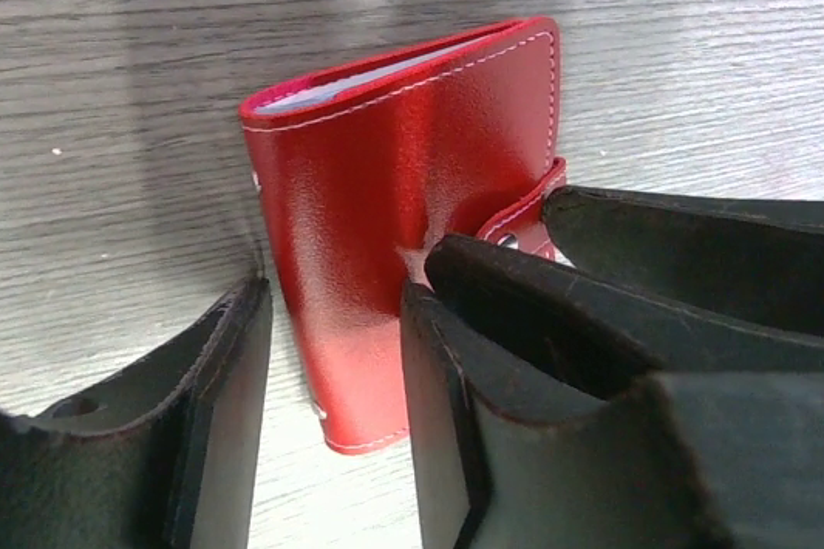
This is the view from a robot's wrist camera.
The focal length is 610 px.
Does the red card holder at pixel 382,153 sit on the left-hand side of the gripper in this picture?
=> No
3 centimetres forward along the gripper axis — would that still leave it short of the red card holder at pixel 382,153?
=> No
